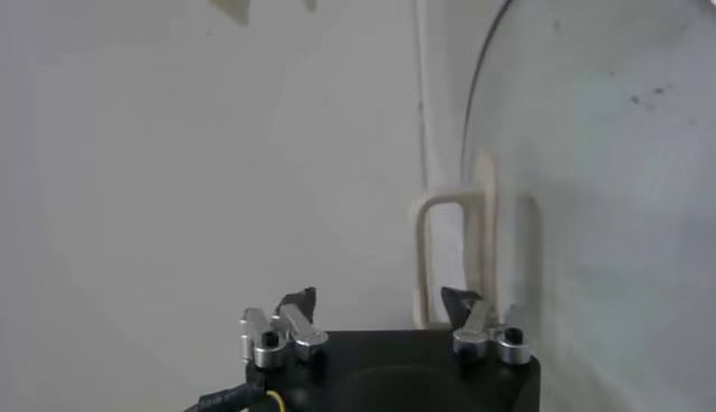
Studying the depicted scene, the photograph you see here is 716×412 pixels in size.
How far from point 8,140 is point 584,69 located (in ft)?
2.59

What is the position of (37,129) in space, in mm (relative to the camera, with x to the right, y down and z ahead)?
(-514, -132, 586)

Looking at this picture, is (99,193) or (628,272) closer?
(628,272)

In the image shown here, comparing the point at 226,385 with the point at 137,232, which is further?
the point at 226,385

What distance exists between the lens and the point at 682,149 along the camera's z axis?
10.9 cm

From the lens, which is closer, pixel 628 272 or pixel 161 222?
pixel 628 272

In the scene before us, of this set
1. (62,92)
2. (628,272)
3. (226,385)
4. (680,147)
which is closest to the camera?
(680,147)

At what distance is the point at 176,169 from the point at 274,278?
0.782 ft

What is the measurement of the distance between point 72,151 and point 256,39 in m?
0.35

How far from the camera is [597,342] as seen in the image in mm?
159

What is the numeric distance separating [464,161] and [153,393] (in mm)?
690

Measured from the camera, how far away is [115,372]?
2.177 ft

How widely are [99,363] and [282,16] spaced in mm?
676

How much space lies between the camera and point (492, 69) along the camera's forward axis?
24.5cm

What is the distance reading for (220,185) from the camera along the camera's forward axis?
601 millimetres

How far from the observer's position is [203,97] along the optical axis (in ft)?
1.89

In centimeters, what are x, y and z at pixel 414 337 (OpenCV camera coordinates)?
(2.6, 5.8, 17.1)

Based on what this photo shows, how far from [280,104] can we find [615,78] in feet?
1.66

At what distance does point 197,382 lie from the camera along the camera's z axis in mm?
669

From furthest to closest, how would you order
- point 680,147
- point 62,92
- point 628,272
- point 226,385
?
point 226,385
point 62,92
point 628,272
point 680,147

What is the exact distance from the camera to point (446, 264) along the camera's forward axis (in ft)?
1.60

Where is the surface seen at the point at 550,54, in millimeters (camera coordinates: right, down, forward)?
(92, -75, 174)

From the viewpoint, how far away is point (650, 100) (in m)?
0.12
